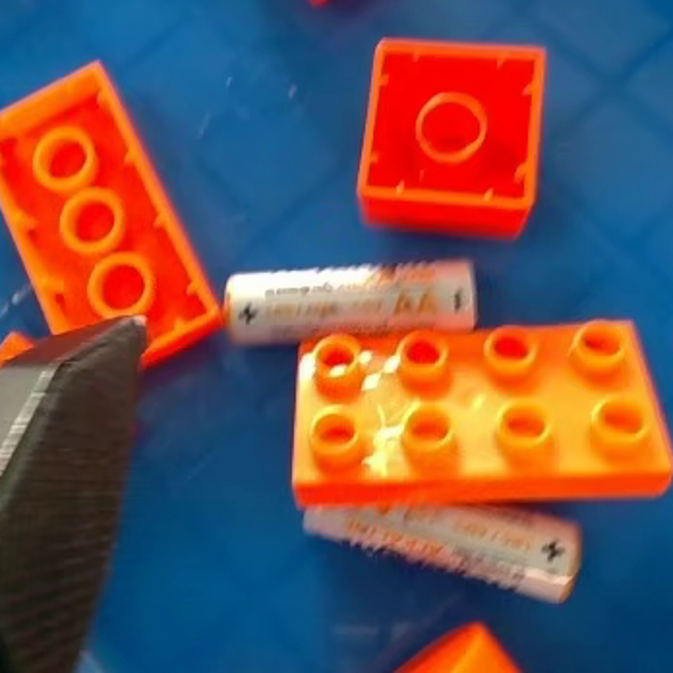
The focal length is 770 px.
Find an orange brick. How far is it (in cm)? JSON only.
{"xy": [484, 412], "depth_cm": 12.4}
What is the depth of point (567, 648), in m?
0.130
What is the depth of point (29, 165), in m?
0.155
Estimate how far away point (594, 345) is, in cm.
12.9
